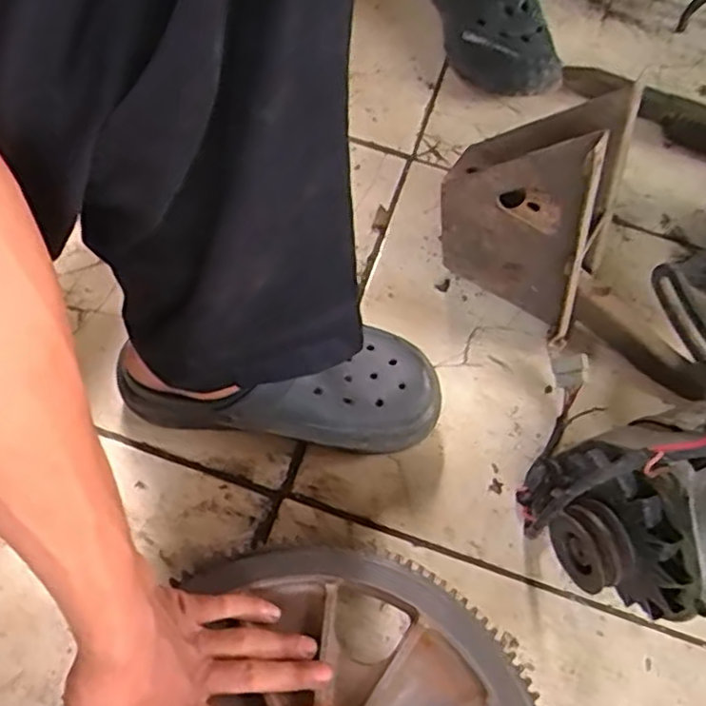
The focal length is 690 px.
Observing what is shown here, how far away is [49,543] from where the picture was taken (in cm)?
30.6

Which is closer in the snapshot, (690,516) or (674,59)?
(690,516)

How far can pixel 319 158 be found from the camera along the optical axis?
1.090 feet

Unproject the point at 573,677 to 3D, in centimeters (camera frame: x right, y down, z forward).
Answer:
(17.7, 26.1, 55.2)

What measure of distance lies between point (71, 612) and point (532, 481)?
16.09 inches

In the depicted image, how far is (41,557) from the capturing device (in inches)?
12.32

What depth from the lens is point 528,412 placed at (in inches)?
25.70

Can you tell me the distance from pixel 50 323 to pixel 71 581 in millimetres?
132

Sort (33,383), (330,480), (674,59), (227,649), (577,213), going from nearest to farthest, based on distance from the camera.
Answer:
(33,383) < (227,649) < (577,213) < (330,480) < (674,59)

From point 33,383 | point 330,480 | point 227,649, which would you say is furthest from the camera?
point 330,480

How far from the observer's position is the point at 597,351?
0.709m

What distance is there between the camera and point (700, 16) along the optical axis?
1.093m

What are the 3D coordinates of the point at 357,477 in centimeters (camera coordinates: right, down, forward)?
(0.4, 10.9, 60.4)

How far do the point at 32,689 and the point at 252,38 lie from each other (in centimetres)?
49.3

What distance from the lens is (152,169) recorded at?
0.883ft

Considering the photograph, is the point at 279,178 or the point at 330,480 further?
the point at 330,480

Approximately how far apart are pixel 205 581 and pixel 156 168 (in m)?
0.311

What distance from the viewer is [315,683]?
0.438 m

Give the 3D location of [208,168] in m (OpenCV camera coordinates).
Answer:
(-0.064, -0.082, 0.305)

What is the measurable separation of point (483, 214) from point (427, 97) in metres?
0.312

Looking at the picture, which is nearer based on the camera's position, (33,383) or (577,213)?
(33,383)

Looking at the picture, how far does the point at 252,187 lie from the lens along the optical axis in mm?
326

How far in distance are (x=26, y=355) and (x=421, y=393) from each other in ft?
1.188
